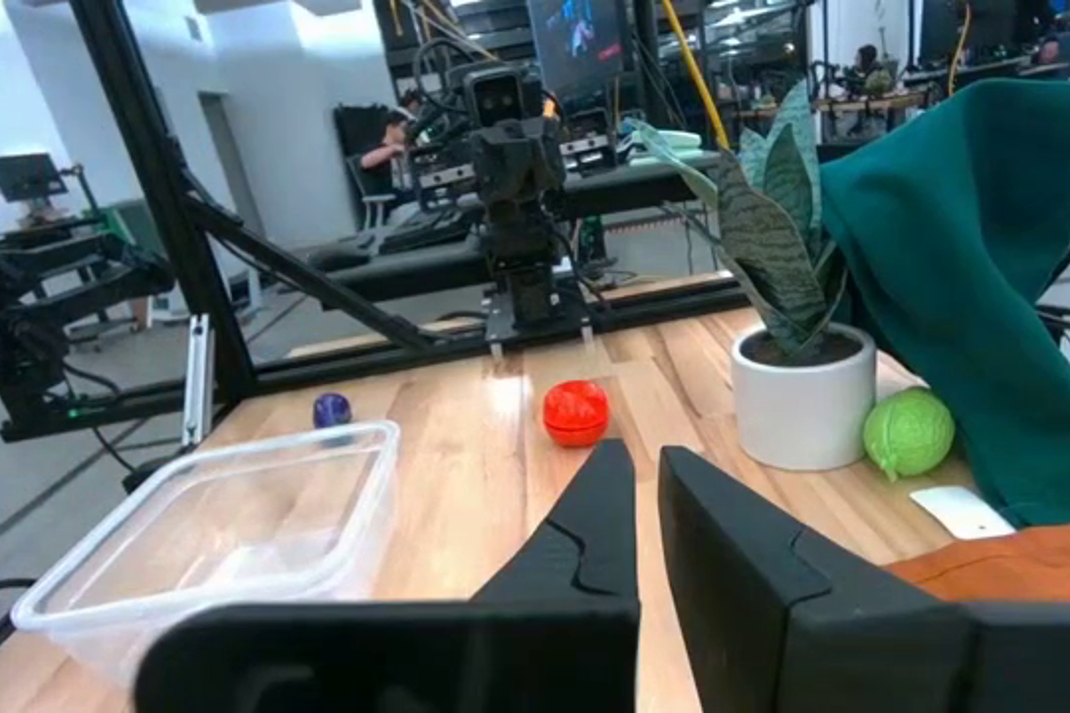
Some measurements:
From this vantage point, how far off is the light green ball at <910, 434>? 39.5 cm
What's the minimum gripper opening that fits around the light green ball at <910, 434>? 5.9 cm
